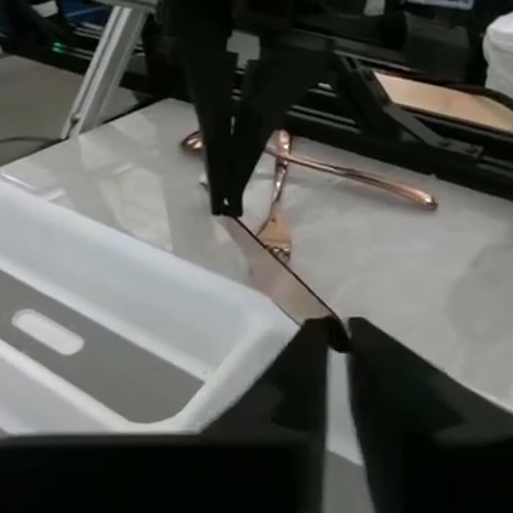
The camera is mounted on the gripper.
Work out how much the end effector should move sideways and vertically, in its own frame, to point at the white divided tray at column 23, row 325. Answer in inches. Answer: left 5 in, then down 2 in
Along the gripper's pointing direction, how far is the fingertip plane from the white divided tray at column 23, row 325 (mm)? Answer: roughly 90 mm
